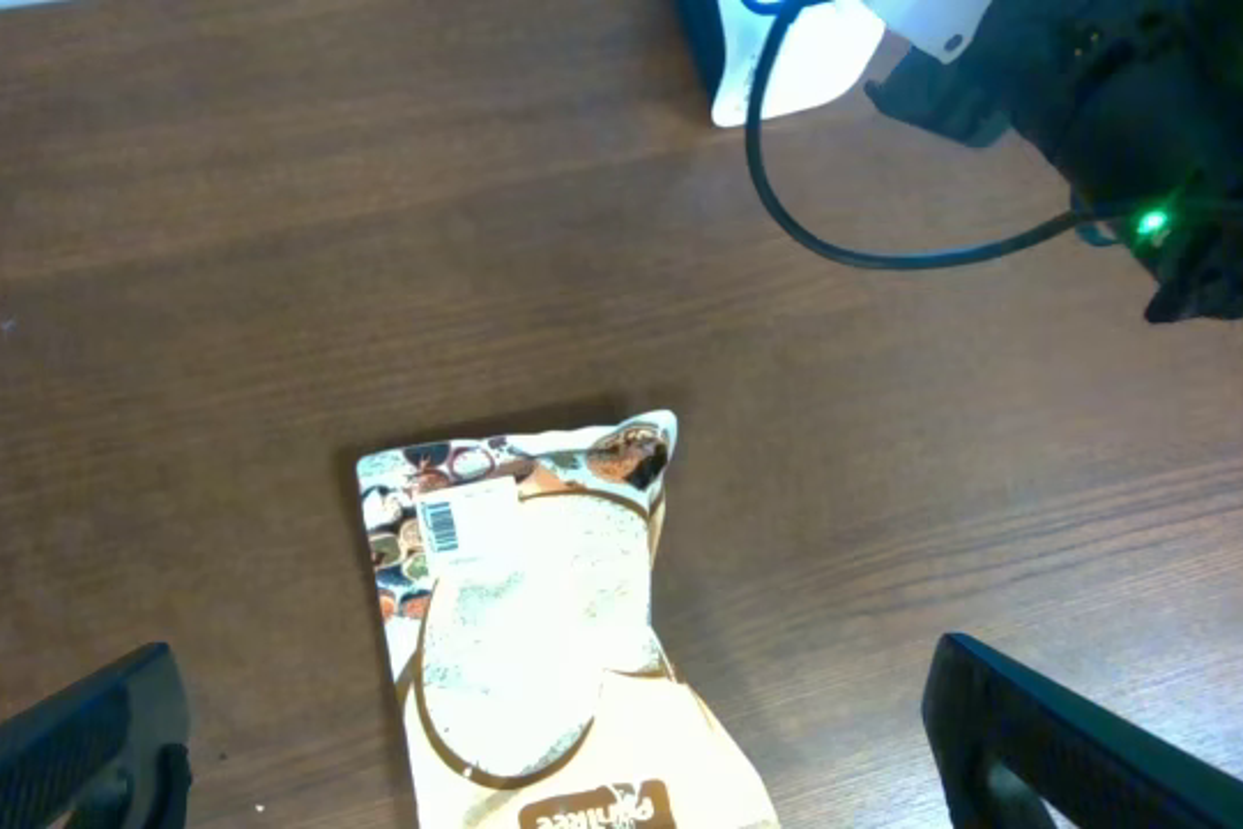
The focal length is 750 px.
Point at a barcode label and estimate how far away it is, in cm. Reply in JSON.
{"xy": [470, 514], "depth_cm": 35.7}
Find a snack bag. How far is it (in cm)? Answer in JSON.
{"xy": [567, 738], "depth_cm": 34.1}
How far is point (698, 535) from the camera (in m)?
0.381
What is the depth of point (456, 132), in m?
0.403
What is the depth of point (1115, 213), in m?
0.209
